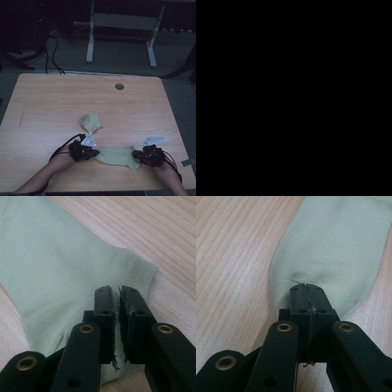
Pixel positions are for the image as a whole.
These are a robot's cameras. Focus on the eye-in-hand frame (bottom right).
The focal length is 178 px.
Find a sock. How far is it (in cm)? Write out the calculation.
Location: (336, 248)
Edge pixels: (287, 228), (378, 270)
Size in pixels = √((378 − 287)² + (270 − 228)²) = 100 px
True size ≈ 7.5 cm
Depth = focal length × true size ÷ size in pixels = 178 × 7.5 ÷ 100 = 13.3 cm
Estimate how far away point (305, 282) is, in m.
0.104
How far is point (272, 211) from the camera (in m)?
0.149
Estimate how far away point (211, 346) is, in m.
0.101
